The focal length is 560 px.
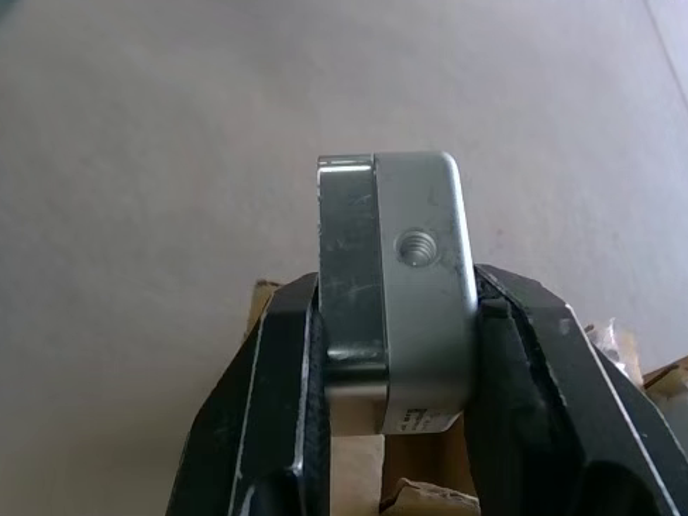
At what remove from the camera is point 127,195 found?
208 millimetres

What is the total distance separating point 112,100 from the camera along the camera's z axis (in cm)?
23.2

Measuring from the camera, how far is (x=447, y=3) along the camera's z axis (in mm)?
338

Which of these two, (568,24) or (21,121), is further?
(568,24)

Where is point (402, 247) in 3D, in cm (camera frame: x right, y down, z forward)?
(0.9, -0.2, 8.2)

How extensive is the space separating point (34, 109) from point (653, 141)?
312mm

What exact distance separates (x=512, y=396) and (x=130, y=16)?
26.8 cm

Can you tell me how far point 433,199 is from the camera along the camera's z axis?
0.281 ft

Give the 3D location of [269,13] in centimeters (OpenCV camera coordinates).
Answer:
(-3.9, -12.9, 29.0)

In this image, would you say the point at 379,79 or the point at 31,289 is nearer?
the point at 31,289

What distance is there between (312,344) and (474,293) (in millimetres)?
24

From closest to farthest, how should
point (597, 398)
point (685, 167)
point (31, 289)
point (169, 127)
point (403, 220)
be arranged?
point (597, 398)
point (403, 220)
point (31, 289)
point (169, 127)
point (685, 167)

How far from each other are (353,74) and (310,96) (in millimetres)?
31

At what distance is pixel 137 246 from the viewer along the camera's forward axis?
198 mm

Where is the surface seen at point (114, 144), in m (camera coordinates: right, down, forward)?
(-0.091, -0.045, 0.220)

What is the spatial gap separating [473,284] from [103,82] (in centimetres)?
21.3

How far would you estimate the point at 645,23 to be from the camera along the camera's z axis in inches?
15.56

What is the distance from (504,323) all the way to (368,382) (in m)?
0.020

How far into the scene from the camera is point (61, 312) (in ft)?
0.583

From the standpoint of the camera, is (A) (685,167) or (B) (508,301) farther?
(A) (685,167)

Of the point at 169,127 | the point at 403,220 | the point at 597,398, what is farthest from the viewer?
the point at 169,127

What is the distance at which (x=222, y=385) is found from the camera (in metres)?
0.068

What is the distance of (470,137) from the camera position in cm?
27.3
